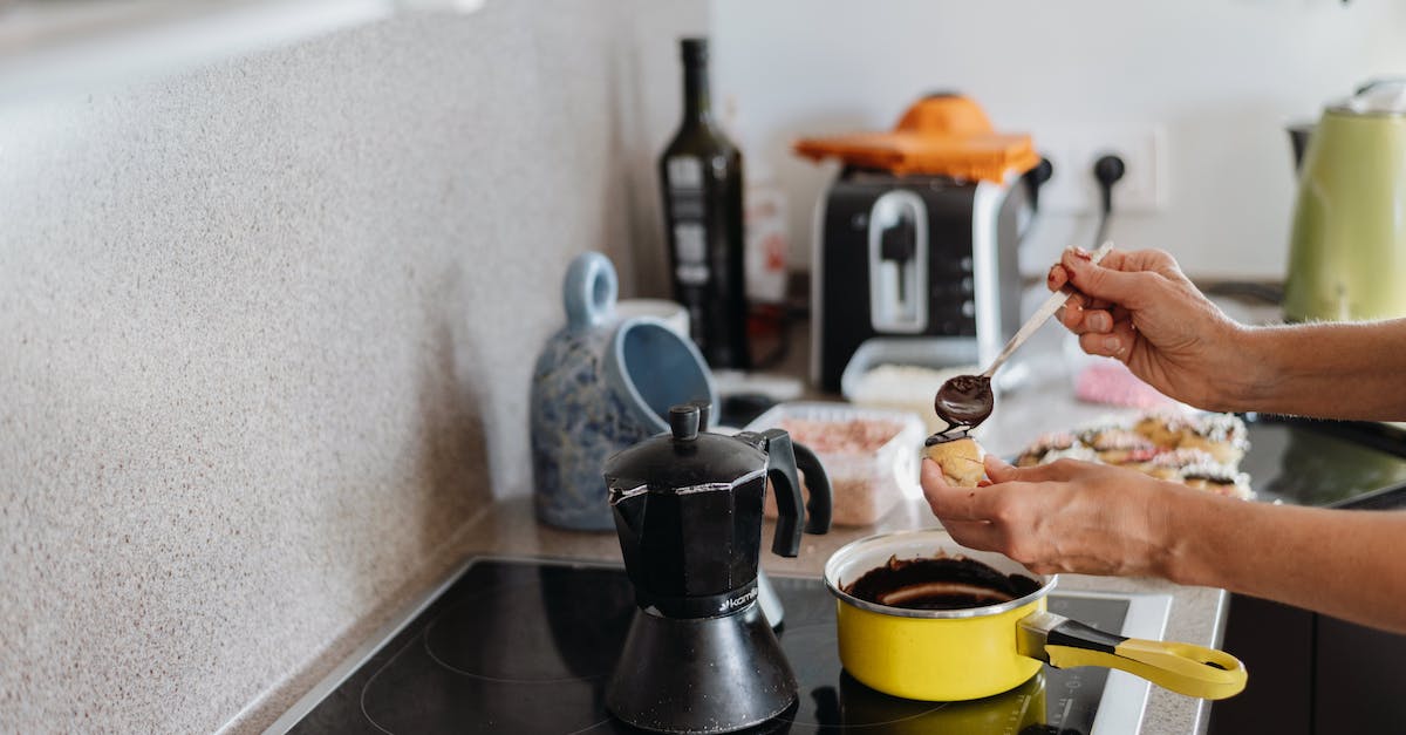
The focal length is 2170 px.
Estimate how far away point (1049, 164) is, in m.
2.193
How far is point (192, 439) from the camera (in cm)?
140.6
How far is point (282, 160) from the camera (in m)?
1.487
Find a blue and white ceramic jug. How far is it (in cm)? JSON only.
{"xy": [602, 393], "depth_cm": 166.5}
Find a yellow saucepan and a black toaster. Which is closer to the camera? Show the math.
Yellow saucepan: pixel (991, 637), depth ≈ 141.6 cm
Black toaster: pixel (915, 270), depth ≈ 199.3 cm
Comparison: 141.6 < 199.3
Closer to the camera: yellow saucepan
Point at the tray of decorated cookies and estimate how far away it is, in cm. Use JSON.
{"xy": [1159, 448], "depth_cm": 174.9}
